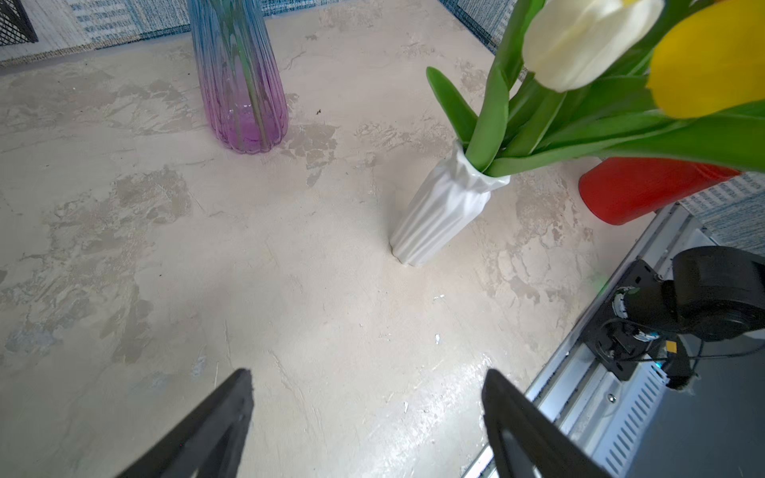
**Assuming identical actual sizes, which would cover fewer pixels: the white vase located at 452,194 or the yellow tulip located at 686,82?**
the white vase

**A gripper starting at the camera moves straight at a fixed speed. Which of the white vase located at 452,194 or the white tulip located at 580,34 takes less time to reach?**
the white tulip

